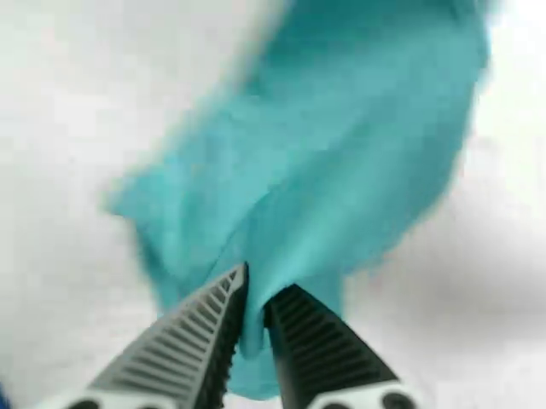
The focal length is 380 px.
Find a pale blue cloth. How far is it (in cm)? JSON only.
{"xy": [241, 175], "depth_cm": 22.7}
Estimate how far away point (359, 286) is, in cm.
24.6
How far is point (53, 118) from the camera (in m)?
0.250
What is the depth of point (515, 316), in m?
0.237
